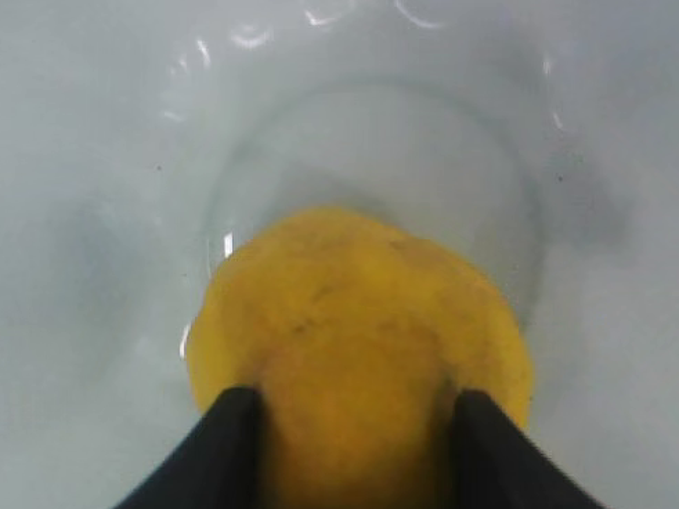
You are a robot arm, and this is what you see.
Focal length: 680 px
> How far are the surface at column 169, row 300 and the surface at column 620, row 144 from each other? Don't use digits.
twelve centimetres
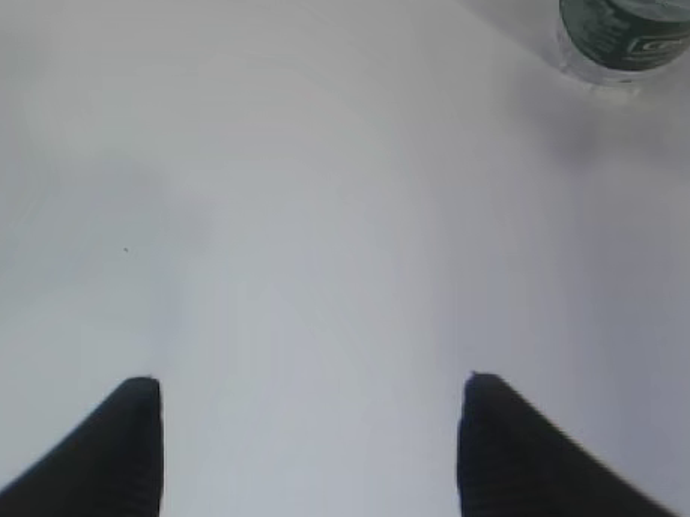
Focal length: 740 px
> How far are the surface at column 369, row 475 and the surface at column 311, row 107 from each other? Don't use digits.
eighteen centimetres
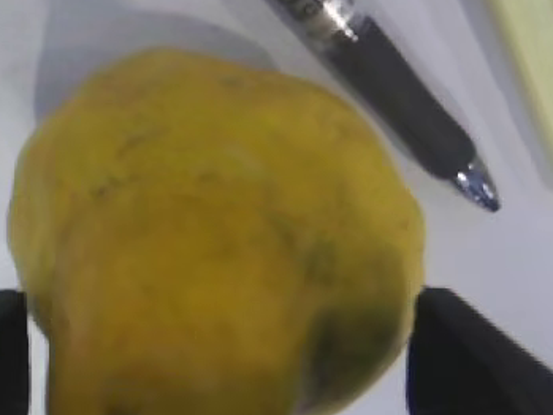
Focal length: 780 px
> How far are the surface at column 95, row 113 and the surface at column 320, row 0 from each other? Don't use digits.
five centimetres
